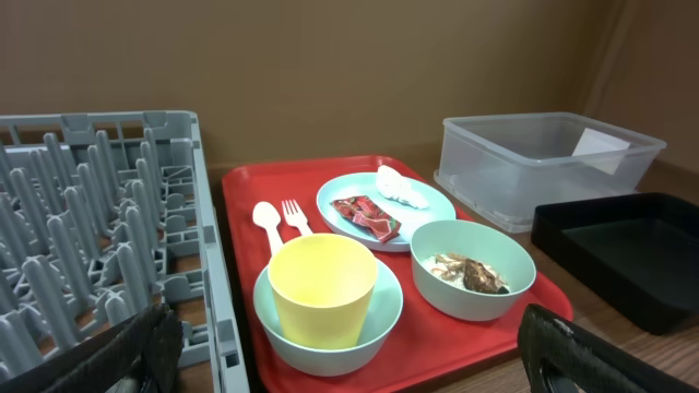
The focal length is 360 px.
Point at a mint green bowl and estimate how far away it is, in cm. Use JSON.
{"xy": [464, 238], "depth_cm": 39.8}
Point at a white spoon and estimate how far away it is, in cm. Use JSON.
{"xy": [265, 214], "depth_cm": 44.3}
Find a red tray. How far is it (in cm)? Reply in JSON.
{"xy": [435, 344], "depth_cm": 30.4}
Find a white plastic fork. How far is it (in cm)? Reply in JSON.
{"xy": [295, 216], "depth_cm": 44.8}
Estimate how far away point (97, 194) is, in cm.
38.3
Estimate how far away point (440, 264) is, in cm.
38.5
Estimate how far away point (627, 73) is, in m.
0.80
